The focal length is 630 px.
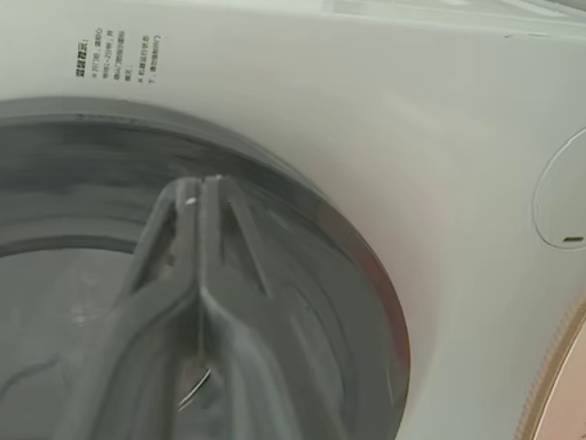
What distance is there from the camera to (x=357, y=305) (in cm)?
46.9

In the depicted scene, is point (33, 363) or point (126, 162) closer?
point (126, 162)

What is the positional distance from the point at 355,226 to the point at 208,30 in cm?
17.8

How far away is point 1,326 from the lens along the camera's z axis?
0.444 meters

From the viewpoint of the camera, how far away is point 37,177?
14.22 inches

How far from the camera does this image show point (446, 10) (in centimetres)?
47.3

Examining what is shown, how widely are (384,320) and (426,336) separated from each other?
2.39 inches

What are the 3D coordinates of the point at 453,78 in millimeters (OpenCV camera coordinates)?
(108, -96, 437)

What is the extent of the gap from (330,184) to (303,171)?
23 mm

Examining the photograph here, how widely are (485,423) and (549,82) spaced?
319 mm

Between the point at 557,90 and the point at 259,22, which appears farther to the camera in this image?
the point at 557,90

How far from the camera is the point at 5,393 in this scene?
1.576 ft

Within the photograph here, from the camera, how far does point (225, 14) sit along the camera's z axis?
372mm

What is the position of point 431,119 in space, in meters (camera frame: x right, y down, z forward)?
(0.095, -0.070, 0.446)

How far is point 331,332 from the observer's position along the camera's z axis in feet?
1.515

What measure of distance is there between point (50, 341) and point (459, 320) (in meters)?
0.326

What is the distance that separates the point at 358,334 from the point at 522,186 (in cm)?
16.7

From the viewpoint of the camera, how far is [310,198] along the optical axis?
422 millimetres

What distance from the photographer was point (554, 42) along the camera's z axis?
1.475 feet

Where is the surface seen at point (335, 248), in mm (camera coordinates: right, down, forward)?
(28, 19, 442)
